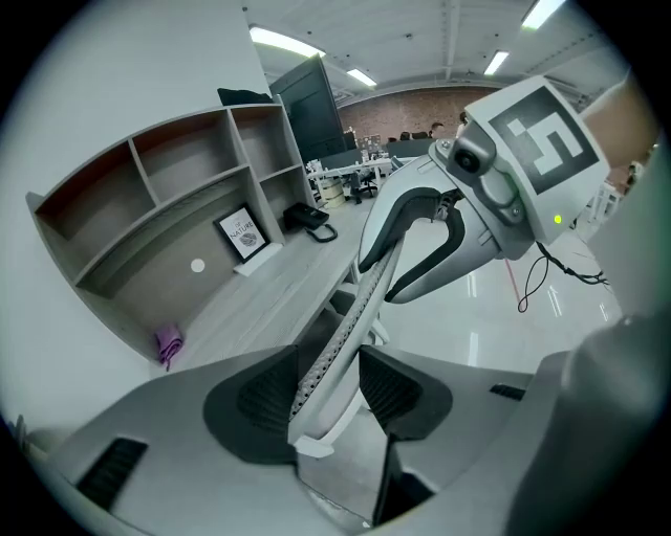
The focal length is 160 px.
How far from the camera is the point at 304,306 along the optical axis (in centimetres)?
37.2

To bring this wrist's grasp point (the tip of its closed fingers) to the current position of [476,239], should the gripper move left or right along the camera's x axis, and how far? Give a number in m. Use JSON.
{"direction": "right", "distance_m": 0.093}

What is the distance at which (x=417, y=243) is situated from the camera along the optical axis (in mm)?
1622

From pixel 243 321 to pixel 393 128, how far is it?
19.452ft

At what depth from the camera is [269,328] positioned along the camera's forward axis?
342 millimetres

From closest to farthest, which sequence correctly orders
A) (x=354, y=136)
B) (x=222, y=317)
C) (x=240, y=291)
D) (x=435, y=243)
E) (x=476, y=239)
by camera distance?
(x=476, y=239), (x=222, y=317), (x=240, y=291), (x=435, y=243), (x=354, y=136)

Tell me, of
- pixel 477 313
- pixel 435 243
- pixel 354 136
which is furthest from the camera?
pixel 354 136

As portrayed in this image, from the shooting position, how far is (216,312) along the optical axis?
1.408 ft

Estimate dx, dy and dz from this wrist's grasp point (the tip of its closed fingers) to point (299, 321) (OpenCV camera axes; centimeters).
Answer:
(-8.4, 6.7, 22.9)

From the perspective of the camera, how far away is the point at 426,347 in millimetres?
816

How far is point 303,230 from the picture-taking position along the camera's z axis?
71.8cm

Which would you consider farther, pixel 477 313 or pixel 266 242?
pixel 477 313

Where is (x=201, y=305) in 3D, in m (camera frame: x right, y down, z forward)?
(-0.487, 0.137, 0.480)

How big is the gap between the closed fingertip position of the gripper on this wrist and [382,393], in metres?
0.047

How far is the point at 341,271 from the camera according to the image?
43.9 cm

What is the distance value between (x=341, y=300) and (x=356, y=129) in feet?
19.366

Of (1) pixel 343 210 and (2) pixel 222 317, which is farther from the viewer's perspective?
(1) pixel 343 210

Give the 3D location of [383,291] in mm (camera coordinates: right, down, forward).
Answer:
(38, 18, 117)

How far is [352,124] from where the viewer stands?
4.075 meters

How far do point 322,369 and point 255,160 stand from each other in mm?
783

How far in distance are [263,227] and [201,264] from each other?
0.289 metres

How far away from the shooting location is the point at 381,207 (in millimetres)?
118

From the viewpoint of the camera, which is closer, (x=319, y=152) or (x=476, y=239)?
(x=476, y=239)

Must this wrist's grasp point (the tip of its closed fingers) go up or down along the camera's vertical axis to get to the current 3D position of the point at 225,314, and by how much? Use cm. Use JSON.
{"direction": "down", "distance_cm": 8.6}

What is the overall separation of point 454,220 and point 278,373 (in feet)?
0.491

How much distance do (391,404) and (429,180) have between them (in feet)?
0.473

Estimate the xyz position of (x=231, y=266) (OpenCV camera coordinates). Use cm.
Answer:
(-41.4, -0.8, 57.7)
